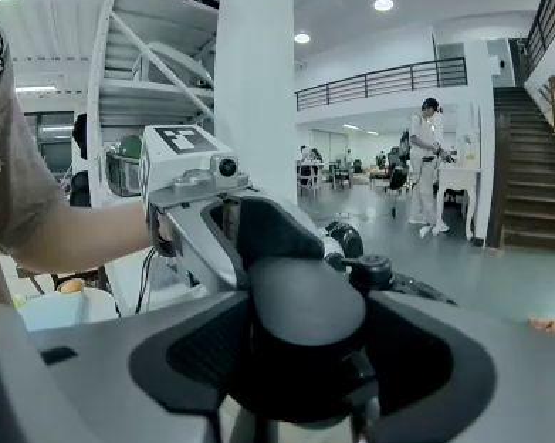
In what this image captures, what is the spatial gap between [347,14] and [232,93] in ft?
22.034

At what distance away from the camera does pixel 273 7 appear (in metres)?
0.592

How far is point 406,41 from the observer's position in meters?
4.131

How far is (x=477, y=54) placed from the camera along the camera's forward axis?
116.4 centimetres

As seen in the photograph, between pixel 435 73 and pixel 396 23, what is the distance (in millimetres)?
1956

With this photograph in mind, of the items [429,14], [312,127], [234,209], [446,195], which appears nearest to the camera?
[234,209]

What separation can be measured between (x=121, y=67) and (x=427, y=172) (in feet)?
10.205

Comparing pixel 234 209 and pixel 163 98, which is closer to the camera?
pixel 234 209

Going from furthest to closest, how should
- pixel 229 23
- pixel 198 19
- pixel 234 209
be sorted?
pixel 198 19 → pixel 229 23 → pixel 234 209

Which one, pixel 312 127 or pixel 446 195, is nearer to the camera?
pixel 446 195

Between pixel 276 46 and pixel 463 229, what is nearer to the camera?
pixel 276 46

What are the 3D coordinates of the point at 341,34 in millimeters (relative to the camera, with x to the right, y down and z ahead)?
(1862, -5785, 4917)

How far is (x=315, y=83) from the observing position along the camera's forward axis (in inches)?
249.39

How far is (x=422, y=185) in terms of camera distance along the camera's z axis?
2.167 meters

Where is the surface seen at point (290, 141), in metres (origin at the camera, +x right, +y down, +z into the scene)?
(0.046, -0.311, 0.792)

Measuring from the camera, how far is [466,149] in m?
1.898

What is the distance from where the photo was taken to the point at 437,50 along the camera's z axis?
13.169 ft

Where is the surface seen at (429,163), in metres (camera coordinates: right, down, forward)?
(1.769, -0.627, 2.054)

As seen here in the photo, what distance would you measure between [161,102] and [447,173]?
99.73 inches

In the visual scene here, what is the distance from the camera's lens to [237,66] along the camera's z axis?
0.625m

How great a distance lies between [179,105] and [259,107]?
0.541 meters

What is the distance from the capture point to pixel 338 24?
463.4 cm

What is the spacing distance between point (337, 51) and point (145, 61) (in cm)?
732.4
